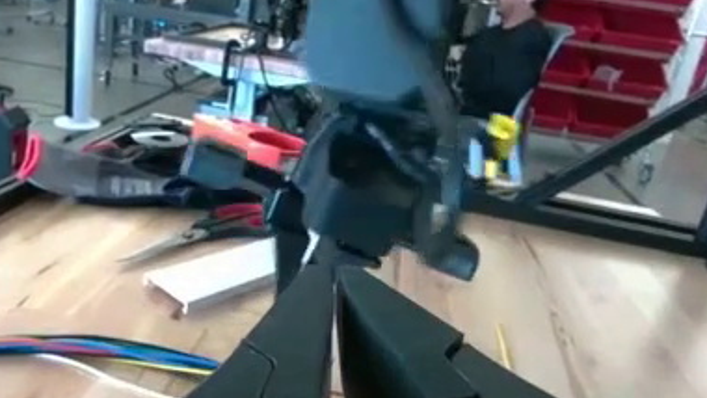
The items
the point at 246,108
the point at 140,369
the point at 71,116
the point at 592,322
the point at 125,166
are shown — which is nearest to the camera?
the point at 140,369

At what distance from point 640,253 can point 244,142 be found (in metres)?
0.474

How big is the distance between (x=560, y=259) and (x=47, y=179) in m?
0.539

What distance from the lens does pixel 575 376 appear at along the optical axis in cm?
46.3

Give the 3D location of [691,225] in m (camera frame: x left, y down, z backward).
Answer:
(-0.416, 0.033, -0.801)

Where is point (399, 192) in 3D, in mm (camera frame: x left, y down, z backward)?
(-21, -3, -303)

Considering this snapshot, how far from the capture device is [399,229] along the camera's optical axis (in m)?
0.301

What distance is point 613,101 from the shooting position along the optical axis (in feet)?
12.269

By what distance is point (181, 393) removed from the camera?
356 mm

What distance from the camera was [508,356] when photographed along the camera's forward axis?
1.549 ft

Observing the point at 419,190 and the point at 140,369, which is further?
the point at 140,369

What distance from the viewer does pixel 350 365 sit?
0.301 ft

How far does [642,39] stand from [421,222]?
380.7 centimetres

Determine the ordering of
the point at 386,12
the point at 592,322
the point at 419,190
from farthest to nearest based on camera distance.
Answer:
the point at 592,322 → the point at 419,190 → the point at 386,12

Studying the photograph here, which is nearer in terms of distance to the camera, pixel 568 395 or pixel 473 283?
pixel 568 395

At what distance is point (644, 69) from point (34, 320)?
12.761 feet

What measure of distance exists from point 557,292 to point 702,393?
0.485 ft

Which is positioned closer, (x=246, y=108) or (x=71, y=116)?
(x=246, y=108)

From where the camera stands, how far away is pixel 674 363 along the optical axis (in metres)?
0.508

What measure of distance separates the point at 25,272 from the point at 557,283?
0.484 meters

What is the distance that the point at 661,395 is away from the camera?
46.1cm

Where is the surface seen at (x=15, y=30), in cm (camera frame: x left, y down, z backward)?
(272.2, -136.1, -453.1)

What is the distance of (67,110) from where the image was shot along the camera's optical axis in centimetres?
355.9
